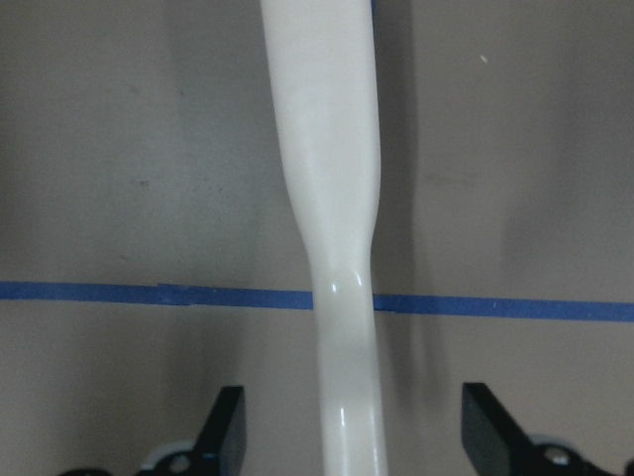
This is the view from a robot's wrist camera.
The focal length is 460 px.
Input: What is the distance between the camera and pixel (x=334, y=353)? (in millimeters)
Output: 167 millimeters
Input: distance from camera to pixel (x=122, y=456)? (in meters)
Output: 0.263 meters
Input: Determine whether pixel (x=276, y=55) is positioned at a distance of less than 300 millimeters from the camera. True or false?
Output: true
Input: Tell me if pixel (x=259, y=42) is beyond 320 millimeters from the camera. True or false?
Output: false
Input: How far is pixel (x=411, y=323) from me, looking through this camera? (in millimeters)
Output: 237 millimeters
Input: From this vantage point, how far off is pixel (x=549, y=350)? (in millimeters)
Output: 236 millimeters
